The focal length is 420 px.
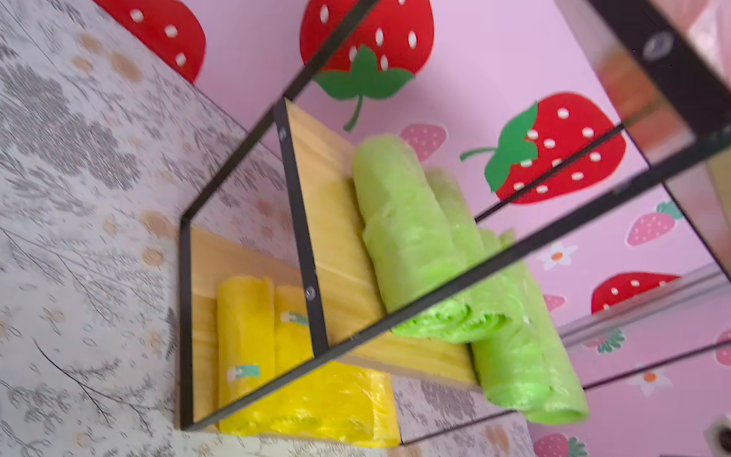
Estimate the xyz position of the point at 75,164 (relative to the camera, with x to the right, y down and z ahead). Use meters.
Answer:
(-0.266, -0.057, 0.354)

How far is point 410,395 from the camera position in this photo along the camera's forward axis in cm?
56.8

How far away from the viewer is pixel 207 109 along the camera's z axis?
1.812ft

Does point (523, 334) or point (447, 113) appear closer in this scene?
point (523, 334)

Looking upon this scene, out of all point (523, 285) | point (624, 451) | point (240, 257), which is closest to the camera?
point (523, 285)

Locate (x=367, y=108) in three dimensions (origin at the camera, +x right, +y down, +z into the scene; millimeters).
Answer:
(-4, -152, 626)

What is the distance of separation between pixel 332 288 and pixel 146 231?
0.231 m

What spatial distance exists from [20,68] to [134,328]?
0.846 ft

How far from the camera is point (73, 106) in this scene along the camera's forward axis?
1.268 ft

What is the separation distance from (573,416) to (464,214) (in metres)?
0.170

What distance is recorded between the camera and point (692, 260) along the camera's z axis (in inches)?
32.57

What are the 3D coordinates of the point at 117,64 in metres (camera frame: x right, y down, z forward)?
(-0.285, -0.176, 0.467)

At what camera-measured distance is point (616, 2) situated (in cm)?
17.5

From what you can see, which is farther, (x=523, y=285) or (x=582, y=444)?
(x=582, y=444)

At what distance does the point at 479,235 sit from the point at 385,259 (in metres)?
0.090

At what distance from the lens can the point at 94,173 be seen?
364mm

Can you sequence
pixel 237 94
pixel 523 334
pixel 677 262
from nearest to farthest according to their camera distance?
1. pixel 523 334
2. pixel 237 94
3. pixel 677 262

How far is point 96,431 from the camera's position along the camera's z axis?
9.85 inches

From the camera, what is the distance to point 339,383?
1.264 ft

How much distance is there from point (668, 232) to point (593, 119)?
0.267m

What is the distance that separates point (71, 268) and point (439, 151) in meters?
0.520

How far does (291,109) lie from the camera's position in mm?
326

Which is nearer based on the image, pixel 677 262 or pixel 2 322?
pixel 2 322
